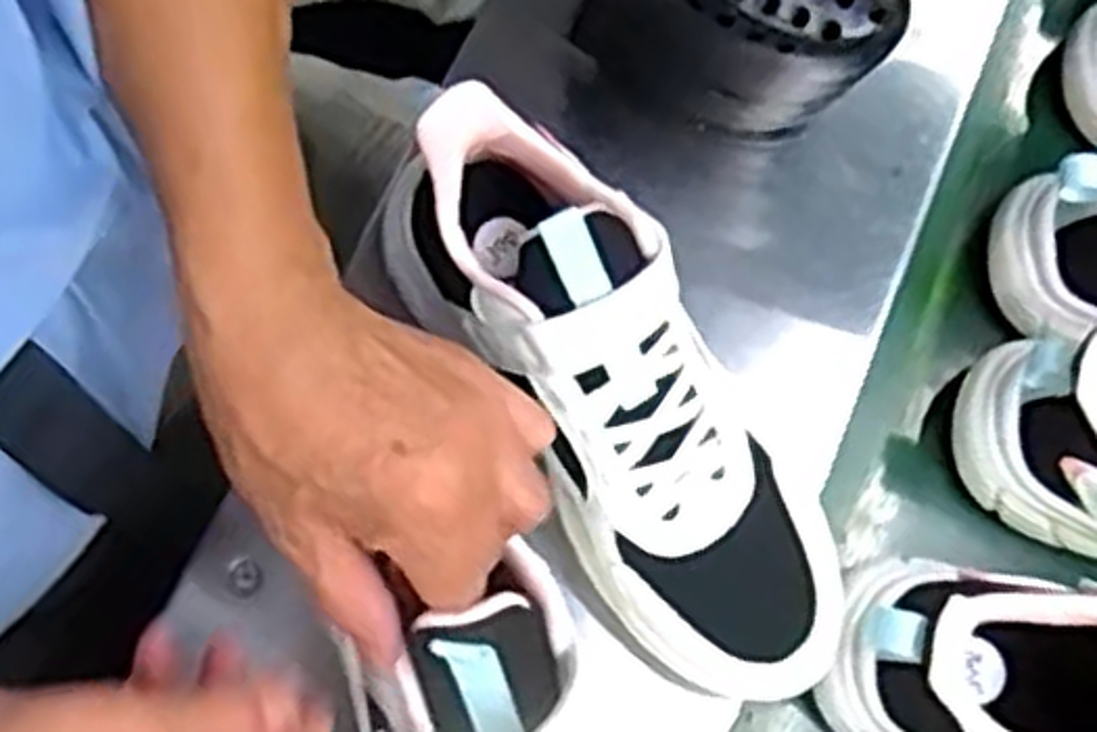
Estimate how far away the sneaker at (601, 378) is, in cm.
54.5
